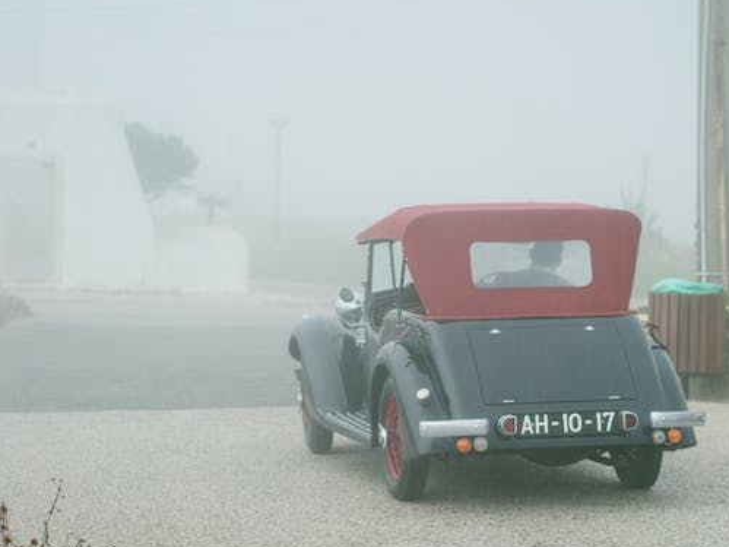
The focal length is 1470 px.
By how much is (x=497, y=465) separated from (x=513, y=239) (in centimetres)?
195

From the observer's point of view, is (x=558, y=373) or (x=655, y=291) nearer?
(x=558, y=373)

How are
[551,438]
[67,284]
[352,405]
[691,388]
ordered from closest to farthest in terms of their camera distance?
1. [551,438]
2. [352,405]
3. [691,388]
4. [67,284]

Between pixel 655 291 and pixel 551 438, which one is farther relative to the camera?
pixel 655 291

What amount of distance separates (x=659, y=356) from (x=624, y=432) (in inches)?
30.5

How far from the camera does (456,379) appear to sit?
8.19 m

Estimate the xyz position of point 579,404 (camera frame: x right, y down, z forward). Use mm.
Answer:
(1204, 733, 8181)

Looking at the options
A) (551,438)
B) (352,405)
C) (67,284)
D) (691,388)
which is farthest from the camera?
(67,284)

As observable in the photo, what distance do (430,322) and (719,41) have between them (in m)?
8.15

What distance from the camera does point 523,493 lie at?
29.1 ft

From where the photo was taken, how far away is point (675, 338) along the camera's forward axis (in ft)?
45.2

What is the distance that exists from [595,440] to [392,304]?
195cm

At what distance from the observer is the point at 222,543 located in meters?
7.38

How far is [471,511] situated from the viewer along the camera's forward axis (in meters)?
8.25

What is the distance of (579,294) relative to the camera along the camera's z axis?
8.90 meters

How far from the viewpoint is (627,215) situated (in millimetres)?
9040

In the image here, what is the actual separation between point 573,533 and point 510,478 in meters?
1.96

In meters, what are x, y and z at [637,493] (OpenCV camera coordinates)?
(1.64, 1.32, 8.76)

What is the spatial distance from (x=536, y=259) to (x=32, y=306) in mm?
26452

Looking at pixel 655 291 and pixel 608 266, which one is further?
pixel 655 291

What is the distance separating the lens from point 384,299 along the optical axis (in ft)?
31.6

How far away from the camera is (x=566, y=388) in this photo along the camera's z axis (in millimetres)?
8239

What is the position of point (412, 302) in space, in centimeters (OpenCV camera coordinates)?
(30, 18, 924)
